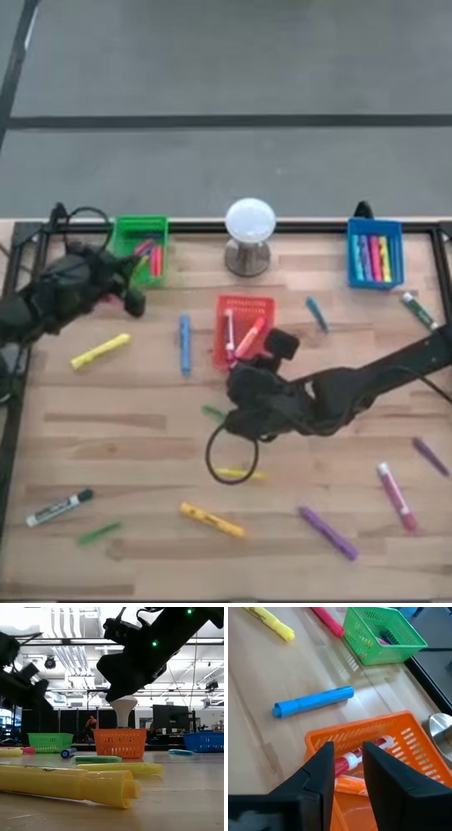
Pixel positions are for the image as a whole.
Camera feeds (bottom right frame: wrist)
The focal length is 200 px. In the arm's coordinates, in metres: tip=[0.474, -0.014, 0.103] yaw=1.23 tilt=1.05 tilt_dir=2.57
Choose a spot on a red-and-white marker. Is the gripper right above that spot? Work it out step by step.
Red-and-white marker: at (349, 759)
Spot straight below the gripper: (299, 802)
Gap right in the image ≈ 0.040 m
Gap up in the image ≈ 0.037 m
Image right, in the arm's axes = (cos(yaw), sin(yaw)) = (cos(1.23), sin(1.23)) = (0.334, 0.942)
Image up, in the arm's axes = (-sin(yaw), cos(yaw)) = (-0.942, 0.334)
Move = gap right × image right + gap up × image up = 0.040 × (0.334, 0.942) + 0.037 × (-0.942, 0.334) = (-0.021, 0.050) m
Goal = tip + move = (0.474, -0.014) + (-0.021, 0.050) = (0.453, 0.036) m
Distance to move = √((-0.021)² + 0.050²) = 0.054 m
Lined up (within 0.02 m)? 0.054 ≥ 0.02, so no
